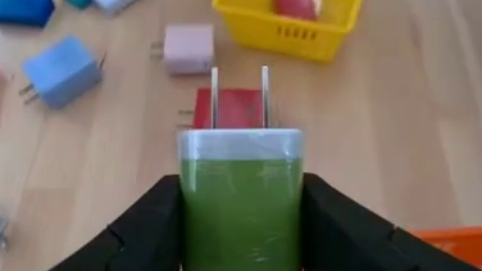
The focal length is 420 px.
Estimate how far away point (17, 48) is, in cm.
42.0
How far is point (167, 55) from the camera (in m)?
0.358
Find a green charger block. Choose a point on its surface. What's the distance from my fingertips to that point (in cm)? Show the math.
Where the fingertips would meet: at (243, 194), depth ≈ 10.9 cm
Green charger block: at (241, 203), depth ≈ 8.8 cm
Forward = object depth - fingertip depth = 8.8 - 10.9 = -2.1 cm
Right of the fingertips ≈ -0.3 cm
Down from the fingertips ≈ -0.2 cm
Straight-line distance = √(forward² + right² + down²) = √((-2.1)² + (-0.3)² + (-0.2)²) = 2.1 cm
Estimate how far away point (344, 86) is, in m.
0.349
